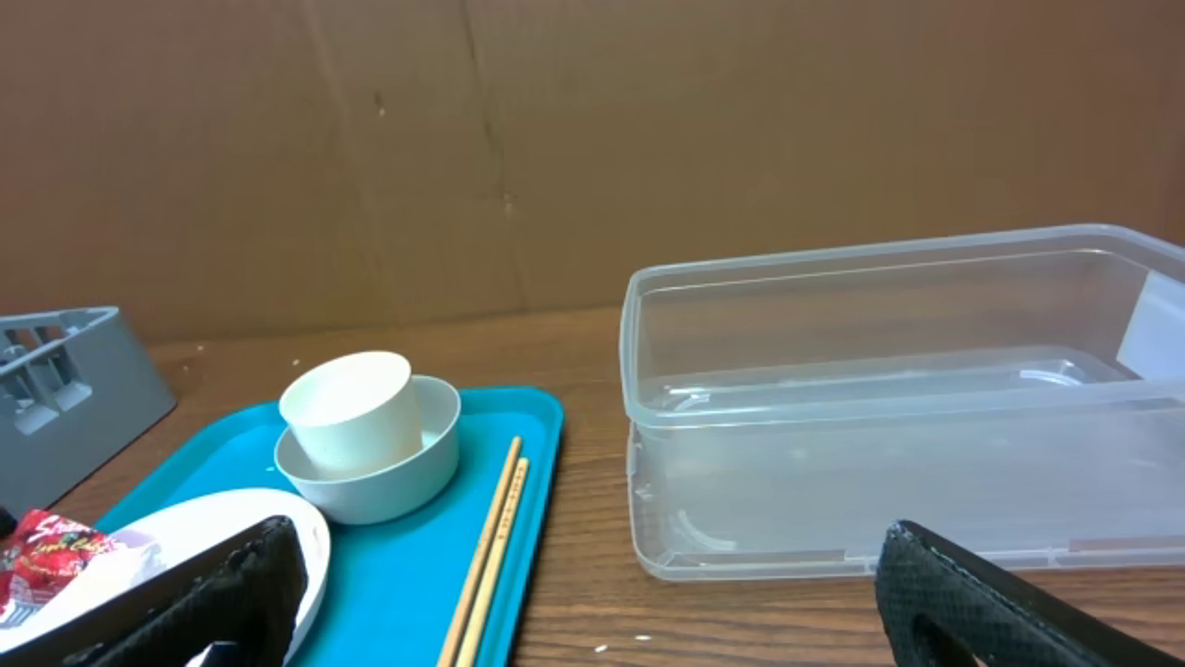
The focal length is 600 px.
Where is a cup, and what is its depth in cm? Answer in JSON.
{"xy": [347, 404], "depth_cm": 36.4}
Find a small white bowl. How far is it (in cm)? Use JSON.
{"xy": [376, 497], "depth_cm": 36.2}
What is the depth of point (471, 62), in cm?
55.3
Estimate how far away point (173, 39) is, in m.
0.57
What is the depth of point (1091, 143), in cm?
52.7
